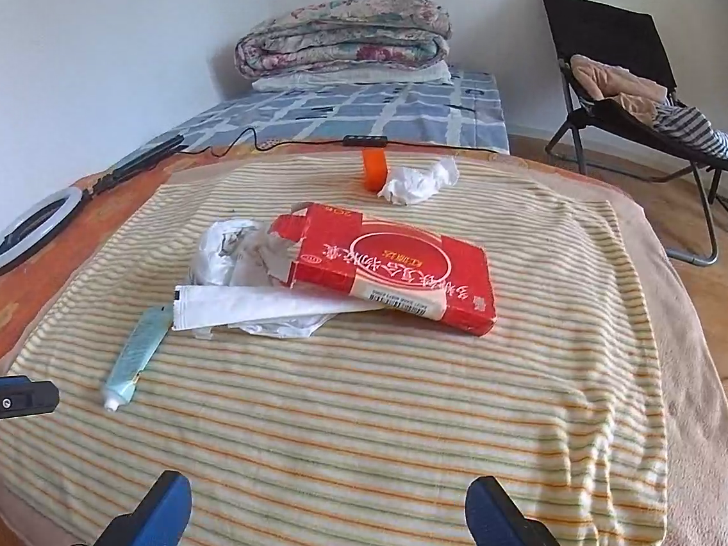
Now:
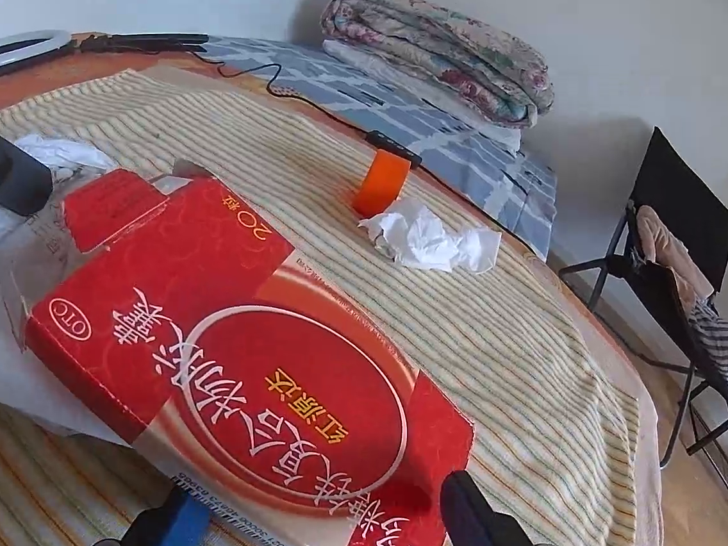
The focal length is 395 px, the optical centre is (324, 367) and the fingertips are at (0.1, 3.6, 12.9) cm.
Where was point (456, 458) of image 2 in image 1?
[480, 261]
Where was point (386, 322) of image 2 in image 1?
[421, 226]
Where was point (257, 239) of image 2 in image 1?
[347, 216]
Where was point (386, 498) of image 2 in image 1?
[453, 279]
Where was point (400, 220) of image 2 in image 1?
[397, 182]
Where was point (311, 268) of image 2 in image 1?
[374, 217]
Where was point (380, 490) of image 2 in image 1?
[448, 277]
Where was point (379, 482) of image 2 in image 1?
[446, 275]
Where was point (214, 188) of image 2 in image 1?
[318, 206]
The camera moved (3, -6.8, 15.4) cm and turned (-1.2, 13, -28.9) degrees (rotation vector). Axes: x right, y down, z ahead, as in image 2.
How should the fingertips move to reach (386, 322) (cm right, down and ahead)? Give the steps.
Same point in image 1: (421, 226)
Lens distortion: too large to triangulate
Depth ≈ 19.5 cm
Right of the camera = (x - centre x) × depth / focal length = (386 - 324) × 19.5 / 395 = 3.1 cm
Down from the camera = (y - centre y) × depth / focal length = (322 - 367) × 19.5 / 395 = -2.2 cm
Offset = (right, down, depth) - fingertips = (3.1, -2.2, 19.5) - (0.1, 3.6, 12.9) = (3.0, -5.8, 6.6) cm
Would closing now pinch that exact spot? no
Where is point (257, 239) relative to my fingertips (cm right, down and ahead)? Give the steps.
Same point in image 1: (347, 216)
Lens distortion: too large to triangulate
Depth ≈ 11.3 cm
Right of the camera ≈ -2.0 cm
Down from the camera ≈ -3.8 cm
Offset = (right, down, depth) - fingertips = (-2.0, -3.8, 11.3) - (0.1, 3.6, 12.9) = (-2.1, -7.4, -1.6) cm
Would closing now pinch that exact spot? no
